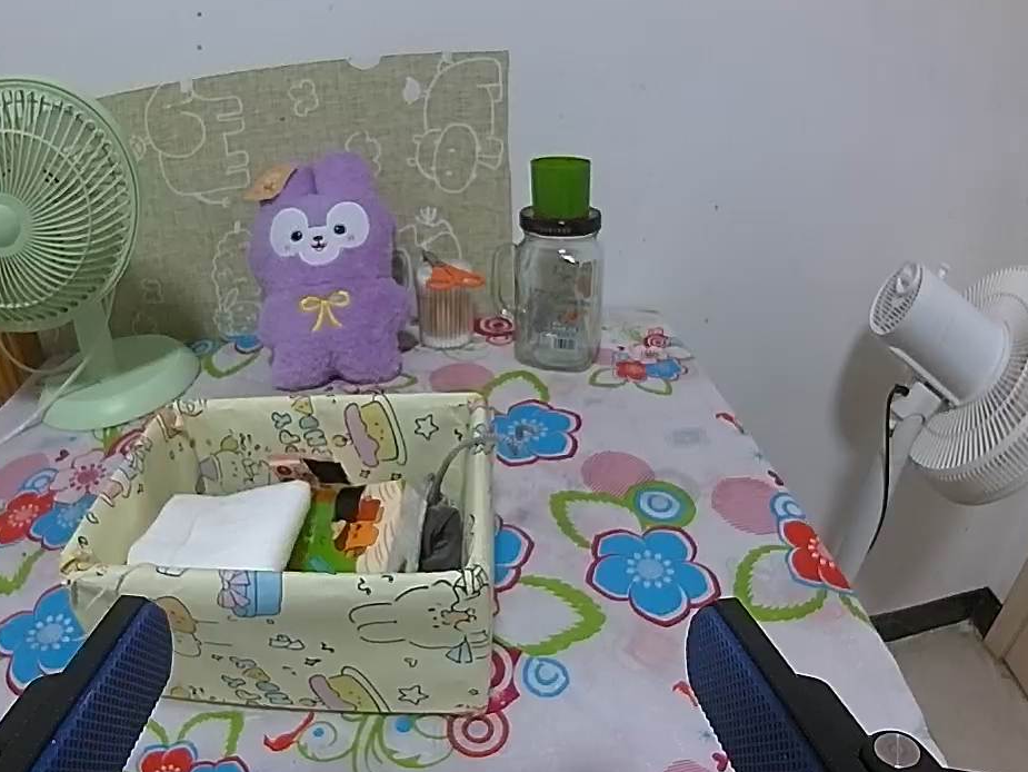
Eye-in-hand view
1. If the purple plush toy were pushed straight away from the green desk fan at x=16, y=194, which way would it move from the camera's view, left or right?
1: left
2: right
2
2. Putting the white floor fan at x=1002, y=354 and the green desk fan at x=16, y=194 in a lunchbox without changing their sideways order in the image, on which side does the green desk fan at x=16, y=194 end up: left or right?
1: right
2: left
2
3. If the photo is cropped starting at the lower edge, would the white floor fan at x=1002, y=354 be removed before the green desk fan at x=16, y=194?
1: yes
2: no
1
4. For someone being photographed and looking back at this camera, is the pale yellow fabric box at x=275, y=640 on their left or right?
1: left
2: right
2
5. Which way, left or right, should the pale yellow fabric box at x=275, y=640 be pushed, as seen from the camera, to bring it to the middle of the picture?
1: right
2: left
1
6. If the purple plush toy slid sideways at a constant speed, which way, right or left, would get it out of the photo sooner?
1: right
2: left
2
